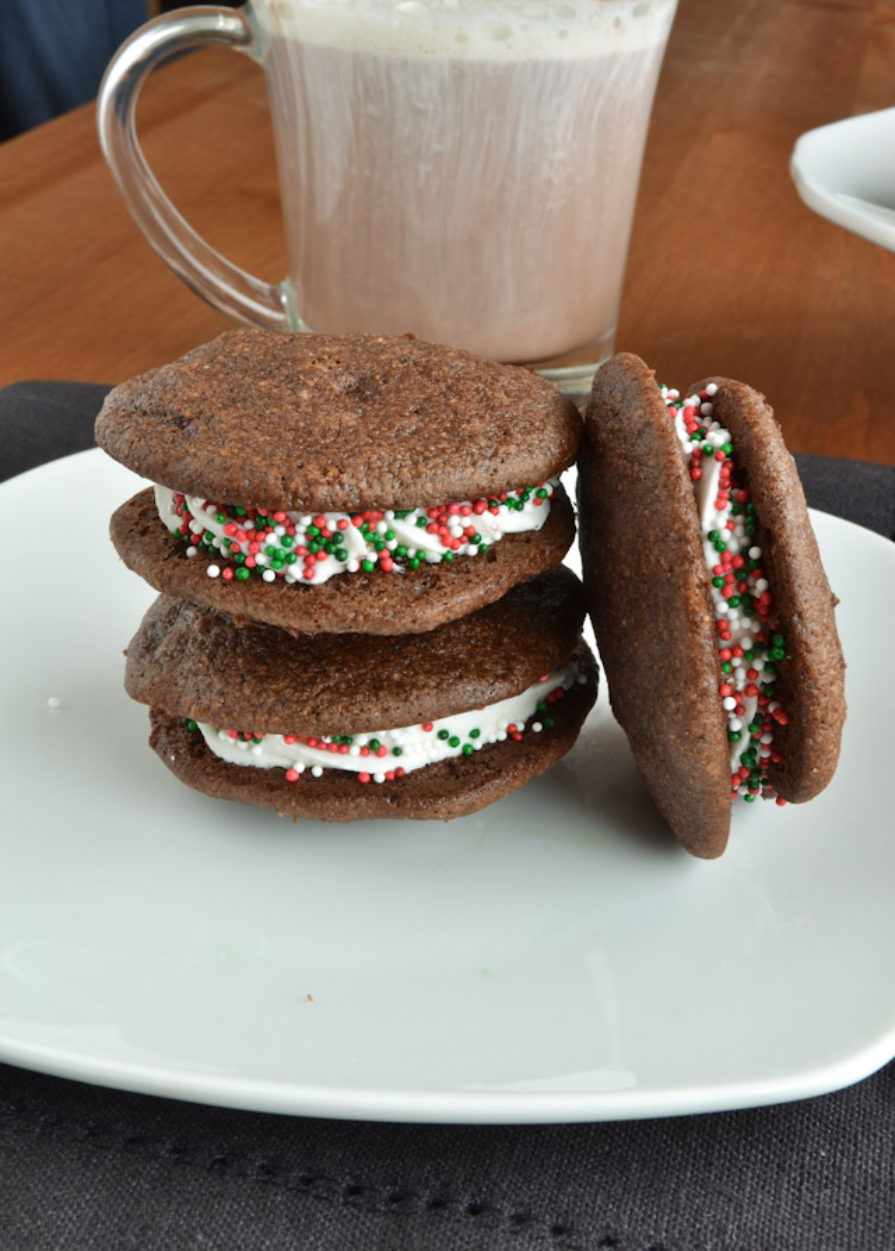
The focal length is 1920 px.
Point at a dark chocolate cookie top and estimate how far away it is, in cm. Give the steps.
Location: (655, 602)
Endpoints: (613, 358), (697, 854)
Span in the image = sqrt((697 - 613)^2 + (854 - 358)^2) = 503 px
Physical span: about 7.2 cm
Depth = focal length * physical span / span in the image = 1920 * 7.2 / 503 = 27.5 cm
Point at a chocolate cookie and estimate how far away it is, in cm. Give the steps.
Location: (709, 598)
Endpoints: (638, 358), (722, 850)
Span in the image = sqrt((722 - 638)^2 + (850 - 358)^2) = 499 px
Physical span: about 7.2 cm
Depth = focal length * physical span / span in the image = 1920 * 7.2 / 499 = 27.7 cm
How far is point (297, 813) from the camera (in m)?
0.299
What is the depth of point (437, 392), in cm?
29.1
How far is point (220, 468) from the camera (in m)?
0.274
